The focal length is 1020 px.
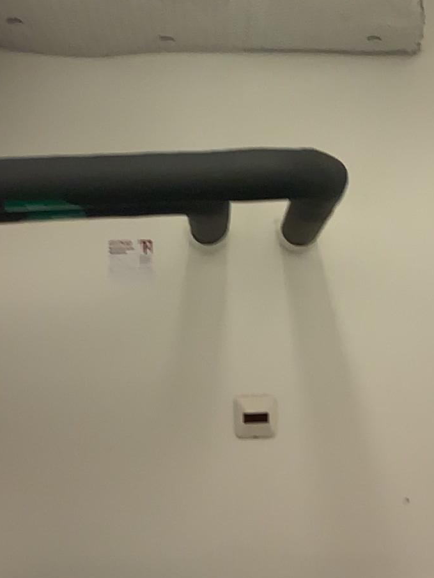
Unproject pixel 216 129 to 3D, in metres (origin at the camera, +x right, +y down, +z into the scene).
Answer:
(0.00, -0.36, 2.28)

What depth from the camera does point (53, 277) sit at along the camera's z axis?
2.27 m

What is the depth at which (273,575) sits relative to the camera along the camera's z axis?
2.24 metres

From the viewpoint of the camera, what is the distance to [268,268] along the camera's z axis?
2.27m

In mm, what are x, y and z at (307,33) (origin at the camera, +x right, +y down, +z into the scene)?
(195, -553, 2166)

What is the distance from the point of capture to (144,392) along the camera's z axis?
2265 mm

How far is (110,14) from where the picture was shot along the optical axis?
2033 mm

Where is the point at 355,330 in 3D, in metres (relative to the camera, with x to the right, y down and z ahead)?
(0.31, 0.09, 2.28)

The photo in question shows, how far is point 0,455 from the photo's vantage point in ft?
7.37

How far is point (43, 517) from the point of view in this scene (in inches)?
88.2

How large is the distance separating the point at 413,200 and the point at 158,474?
2.69 feet

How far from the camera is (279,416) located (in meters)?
2.27

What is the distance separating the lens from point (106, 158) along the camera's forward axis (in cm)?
155
